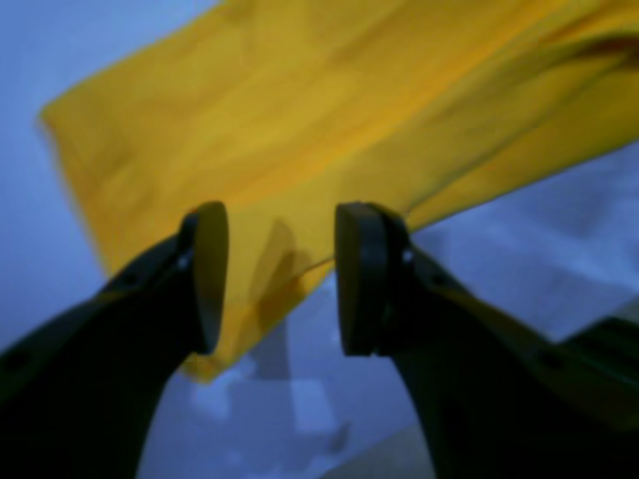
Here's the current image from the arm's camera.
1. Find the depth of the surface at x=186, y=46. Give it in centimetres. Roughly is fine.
around 18 centimeters
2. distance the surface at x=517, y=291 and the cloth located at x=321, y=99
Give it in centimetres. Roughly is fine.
around 17 centimeters
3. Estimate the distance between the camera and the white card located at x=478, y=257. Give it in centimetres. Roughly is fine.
not in view
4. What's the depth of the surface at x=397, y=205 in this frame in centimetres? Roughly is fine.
around 20 centimeters
